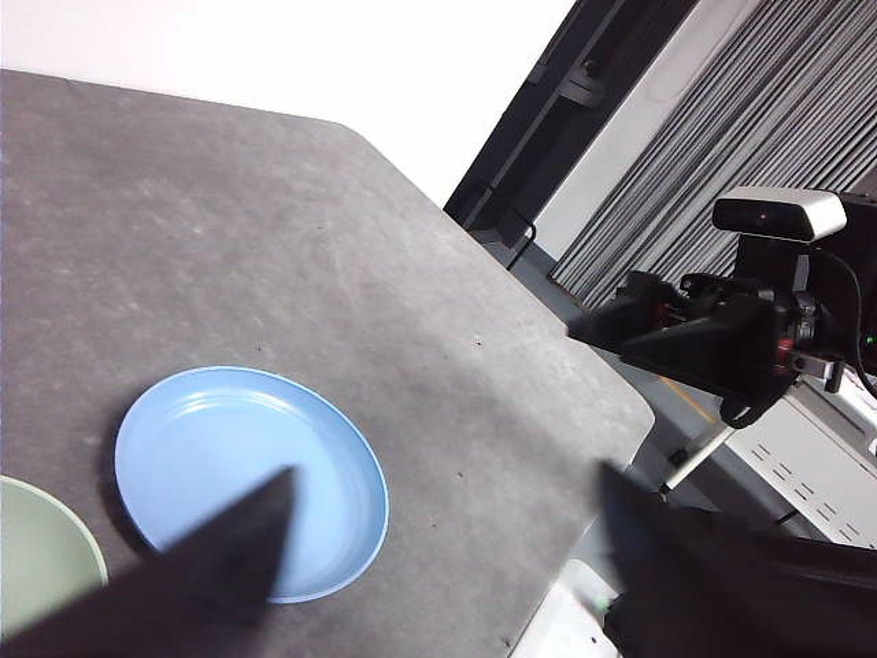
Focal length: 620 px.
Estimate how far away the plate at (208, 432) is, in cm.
42.9
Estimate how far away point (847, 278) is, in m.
0.34
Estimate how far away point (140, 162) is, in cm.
69.5
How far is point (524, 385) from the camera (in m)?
0.82
